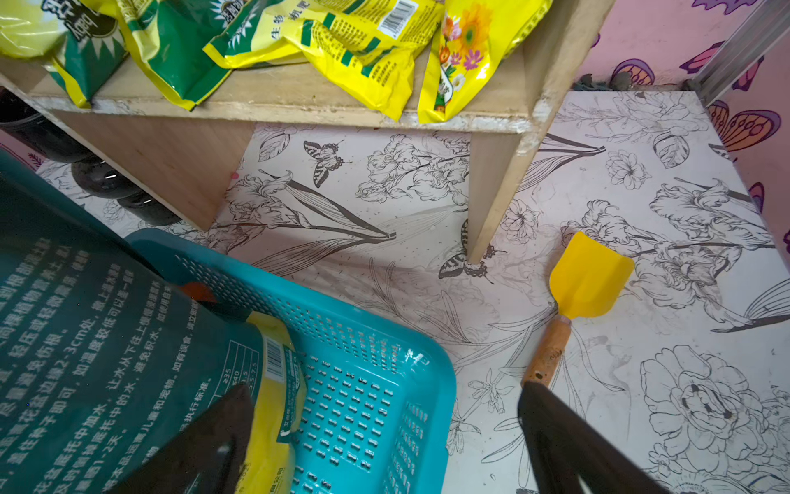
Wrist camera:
> How much does the wrist need to advance for the fingertips to be even with the yellow fertilizer bag located at column 484, row 29?
109 mm or so.
> The blue basket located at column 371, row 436: offset from the fingertips, in the hand frame?
The fingertips need to go 18 mm left, 203 mm down and 107 mm forward.
> right shift needed to reach the yellow fertilizer bag located at column 484, row 29? (Y/N)
Y.
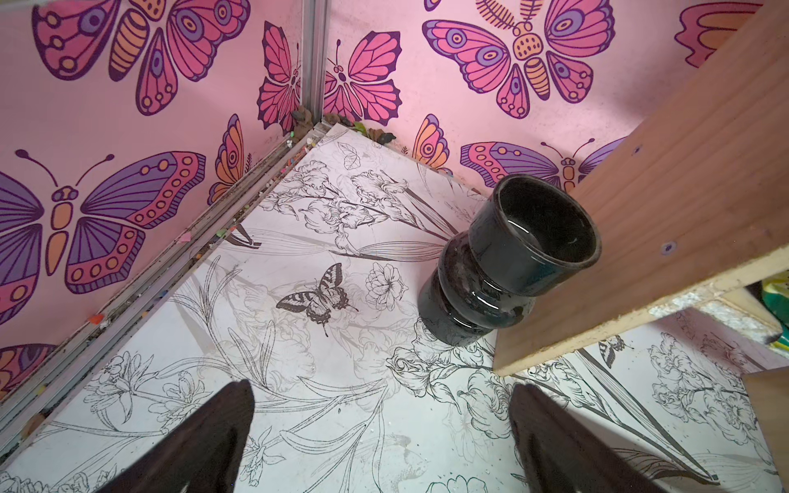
> How much does the wrist need to advance for the fingertips to be even with the black vase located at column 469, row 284?
151 mm or so.
> right shift needed to reach the black vase? (Y/N)
Y.
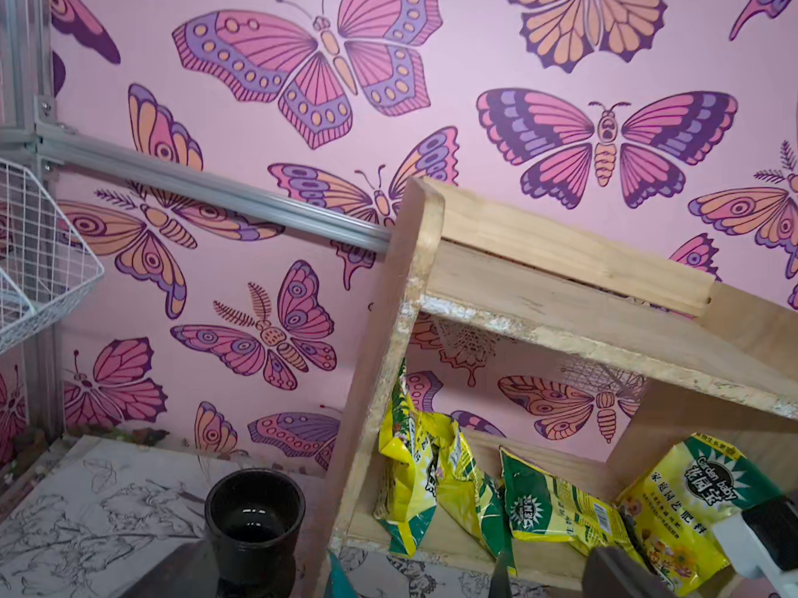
> How much does the wrist need to advance for the fingertips to be even with the black vase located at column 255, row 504?
244 mm or so.
> right shift needed to reach the black vase? (Y/N)
N.
